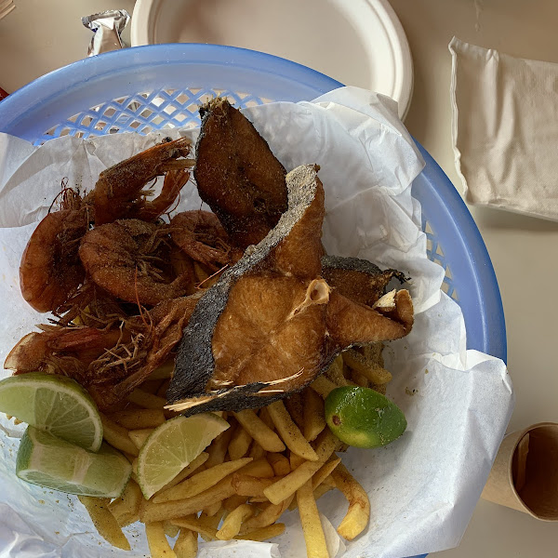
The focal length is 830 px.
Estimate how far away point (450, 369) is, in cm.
48.5
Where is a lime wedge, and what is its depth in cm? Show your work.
Location: (71, 466)
Edge pixels: (18, 453), (127, 480)
Apparent size = √((127 − 18)² + (480 − 453)²) = 112 px
Actual size ≈ 6.0 cm
Depth = focal length × actual size ÷ apparent size = 830 × 6.0 ÷ 112 = 44.5 cm
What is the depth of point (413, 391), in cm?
51.0
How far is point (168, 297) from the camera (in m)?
0.490
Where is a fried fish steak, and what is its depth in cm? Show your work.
Location: (275, 317)
Edge pixels: (186, 414), (324, 209)
Apparent size = √((324 − 186)² + (414 − 209)²) = 247 px
Actual size ≈ 12.8 cm
Depth = focal length × actual size ÷ apparent size = 830 × 12.8 ÷ 247 = 43.0 cm
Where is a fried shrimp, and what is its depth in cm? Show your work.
Location: (55, 255)
Edge pixels: (37, 310), (74, 192)
Apparent size = √((74 − 37)² + (310 − 192)²) = 124 px
Actual size ≈ 7.3 cm
Depth = focal length × actual size ÷ apparent size = 830 × 7.3 ÷ 124 = 48.9 cm
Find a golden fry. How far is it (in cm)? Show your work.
Location: (201, 481)
Edge pixels: (154, 502), (251, 458)
Apparent size = √((251 − 154)² + (502 − 458)²) = 107 px
Actual size ≈ 5.9 cm
Depth = focal length × actual size ÷ apparent size = 830 × 5.9 ÷ 107 = 45.8 cm
